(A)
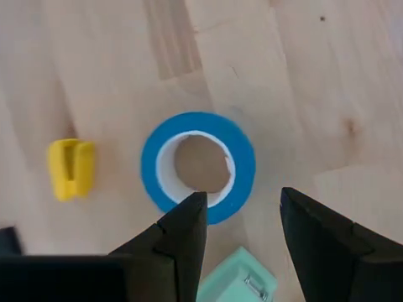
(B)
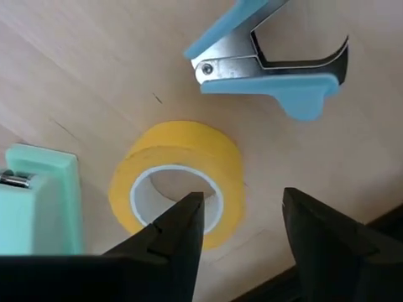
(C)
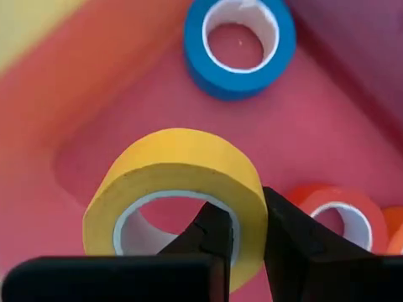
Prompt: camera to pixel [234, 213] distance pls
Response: It's about 8.1 centimetres away.

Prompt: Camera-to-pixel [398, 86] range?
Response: About 14.0 centimetres.

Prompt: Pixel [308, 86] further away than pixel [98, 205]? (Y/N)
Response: Y

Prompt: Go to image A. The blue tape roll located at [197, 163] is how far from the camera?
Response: Roughly 17.0 centimetres.

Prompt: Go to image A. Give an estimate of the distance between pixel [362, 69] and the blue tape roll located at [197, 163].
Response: About 10.8 centimetres.

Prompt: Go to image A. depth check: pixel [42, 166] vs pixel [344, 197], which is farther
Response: That would be pixel [42, 166].

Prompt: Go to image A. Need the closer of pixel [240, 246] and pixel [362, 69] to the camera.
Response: pixel [362, 69]

